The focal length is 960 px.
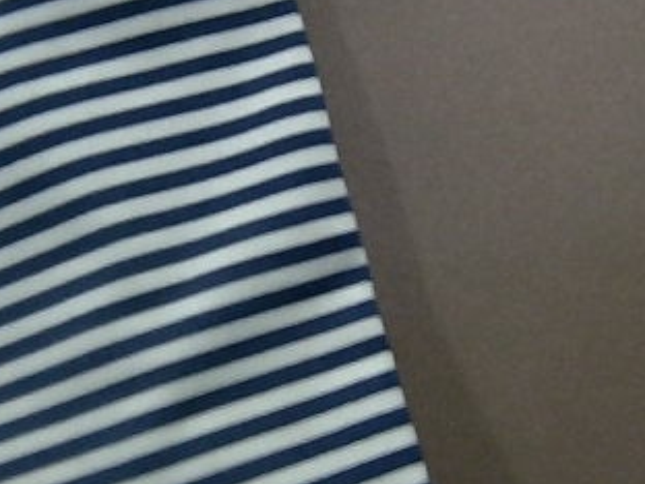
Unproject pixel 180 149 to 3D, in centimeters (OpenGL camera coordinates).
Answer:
(-2.6, 1.7, -17.5)

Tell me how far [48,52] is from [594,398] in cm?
11.7

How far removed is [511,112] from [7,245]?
0.312 ft

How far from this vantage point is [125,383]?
170 millimetres

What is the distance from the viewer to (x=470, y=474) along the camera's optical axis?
0.555 ft

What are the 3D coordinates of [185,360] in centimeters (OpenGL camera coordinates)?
(-2.4, -2.1, -16.9)

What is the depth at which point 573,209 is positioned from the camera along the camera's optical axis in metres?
0.169

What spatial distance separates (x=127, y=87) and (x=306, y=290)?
0.165 feet

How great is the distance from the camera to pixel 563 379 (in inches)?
6.61

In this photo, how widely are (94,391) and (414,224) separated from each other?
64mm

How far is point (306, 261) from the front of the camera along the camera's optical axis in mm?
167

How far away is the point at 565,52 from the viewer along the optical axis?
0.559ft

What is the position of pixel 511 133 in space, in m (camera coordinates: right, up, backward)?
(0.034, 0.020, -0.171)

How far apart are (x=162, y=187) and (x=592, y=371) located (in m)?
0.083

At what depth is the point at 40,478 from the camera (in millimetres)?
171

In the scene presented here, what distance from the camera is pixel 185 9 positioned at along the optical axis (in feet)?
0.577

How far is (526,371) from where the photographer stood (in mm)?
169

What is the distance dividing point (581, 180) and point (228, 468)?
80 mm
